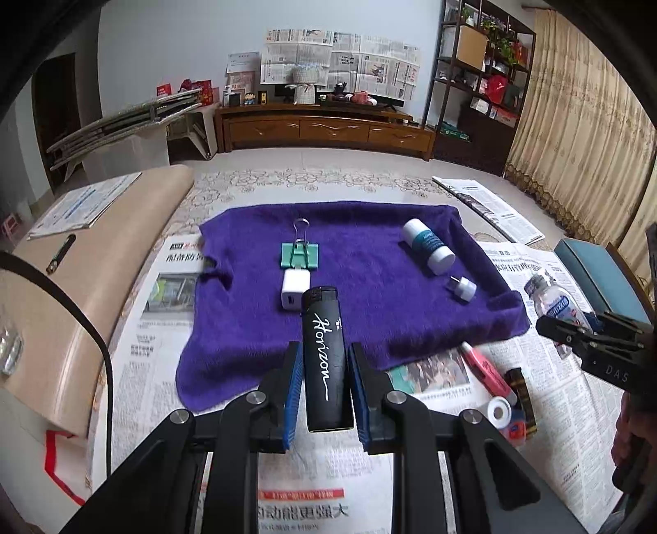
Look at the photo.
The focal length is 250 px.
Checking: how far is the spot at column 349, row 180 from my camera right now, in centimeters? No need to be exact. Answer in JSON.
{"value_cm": 47}
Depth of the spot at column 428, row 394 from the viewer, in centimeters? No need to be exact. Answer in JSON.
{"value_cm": 20}
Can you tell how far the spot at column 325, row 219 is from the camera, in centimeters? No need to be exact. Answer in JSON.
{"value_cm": 33}
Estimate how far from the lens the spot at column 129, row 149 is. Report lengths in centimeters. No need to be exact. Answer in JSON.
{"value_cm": 85}
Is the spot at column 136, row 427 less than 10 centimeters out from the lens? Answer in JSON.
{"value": false}
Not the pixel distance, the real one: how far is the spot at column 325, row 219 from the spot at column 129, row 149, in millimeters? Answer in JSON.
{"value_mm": 1269}
